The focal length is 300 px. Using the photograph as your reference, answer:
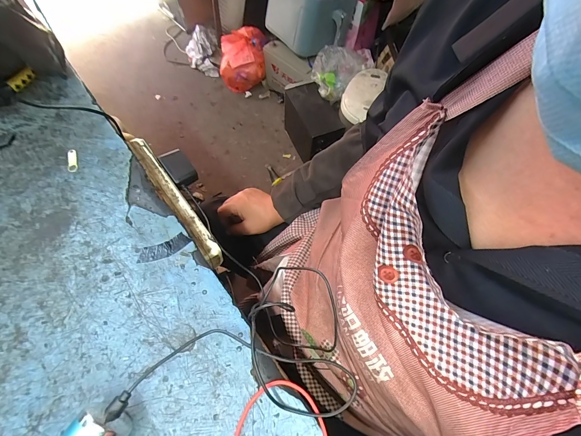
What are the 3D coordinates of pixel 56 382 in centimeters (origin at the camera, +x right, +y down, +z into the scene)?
(-21.1, 14.8, 26.9)

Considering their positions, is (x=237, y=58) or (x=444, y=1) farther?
(x=237, y=58)

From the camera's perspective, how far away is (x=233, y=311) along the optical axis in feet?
0.98

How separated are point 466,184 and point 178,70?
6.006ft

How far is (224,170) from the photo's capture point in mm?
1346

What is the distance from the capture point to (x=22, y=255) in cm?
31.7

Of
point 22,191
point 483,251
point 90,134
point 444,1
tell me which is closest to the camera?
point 483,251

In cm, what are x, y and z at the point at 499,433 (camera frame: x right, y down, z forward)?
(13.1, 13.5, 18.6)

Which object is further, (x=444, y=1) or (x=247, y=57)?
(x=247, y=57)

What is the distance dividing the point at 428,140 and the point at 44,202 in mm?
408

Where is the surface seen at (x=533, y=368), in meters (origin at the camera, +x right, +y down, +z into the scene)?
(0.137, 0.085, 0.168)

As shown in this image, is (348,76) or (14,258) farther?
(348,76)

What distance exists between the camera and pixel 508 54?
0.18 meters

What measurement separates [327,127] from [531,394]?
4.262 ft

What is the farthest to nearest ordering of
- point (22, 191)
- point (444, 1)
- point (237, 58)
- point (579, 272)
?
point (237, 58) > point (22, 191) > point (444, 1) > point (579, 272)

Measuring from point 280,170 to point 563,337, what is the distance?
1.24 meters

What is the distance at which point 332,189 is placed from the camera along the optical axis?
0.53m

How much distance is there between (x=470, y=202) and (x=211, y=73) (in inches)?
66.59

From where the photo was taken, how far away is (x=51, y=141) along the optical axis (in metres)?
0.38

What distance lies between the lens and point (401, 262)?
23.0 cm

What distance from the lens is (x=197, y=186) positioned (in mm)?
1283

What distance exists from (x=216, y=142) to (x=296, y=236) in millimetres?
1019

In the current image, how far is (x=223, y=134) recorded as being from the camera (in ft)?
4.71
